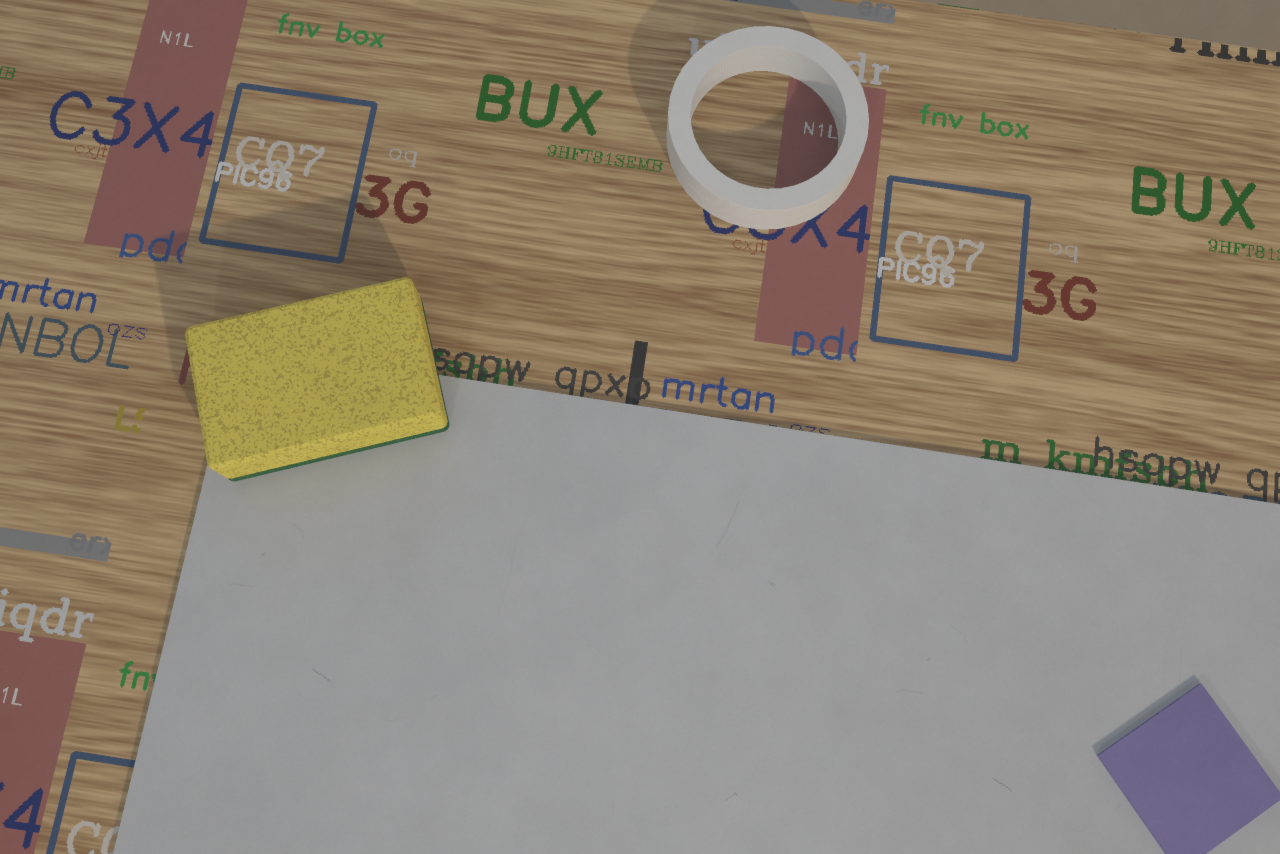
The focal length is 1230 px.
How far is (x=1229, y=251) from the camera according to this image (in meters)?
0.611

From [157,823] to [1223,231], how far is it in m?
0.575

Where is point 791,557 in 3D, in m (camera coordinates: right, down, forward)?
(0.070, 0.060, 0.571)

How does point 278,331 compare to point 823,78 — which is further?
point 823,78

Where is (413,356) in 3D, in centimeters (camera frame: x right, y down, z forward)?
(-10.3, -3.2, 55.8)

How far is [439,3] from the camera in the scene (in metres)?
0.638

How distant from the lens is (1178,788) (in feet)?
1.791

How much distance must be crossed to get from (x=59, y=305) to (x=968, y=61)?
47.0cm

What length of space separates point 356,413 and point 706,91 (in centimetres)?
24.1

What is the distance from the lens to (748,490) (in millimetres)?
578

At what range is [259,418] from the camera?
21.69 inches

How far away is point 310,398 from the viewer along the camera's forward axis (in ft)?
1.816

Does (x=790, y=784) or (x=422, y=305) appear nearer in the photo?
(x=790, y=784)

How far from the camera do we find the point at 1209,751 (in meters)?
0.550

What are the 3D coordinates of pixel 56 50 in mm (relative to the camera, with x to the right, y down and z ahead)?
(-298, -192, 629)

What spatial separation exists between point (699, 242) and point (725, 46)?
97mm

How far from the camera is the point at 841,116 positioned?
0.611 metres

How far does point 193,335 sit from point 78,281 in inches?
3.43

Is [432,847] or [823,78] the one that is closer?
[432,847]

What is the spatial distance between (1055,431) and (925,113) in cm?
17.4

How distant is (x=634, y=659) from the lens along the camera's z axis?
0.559m
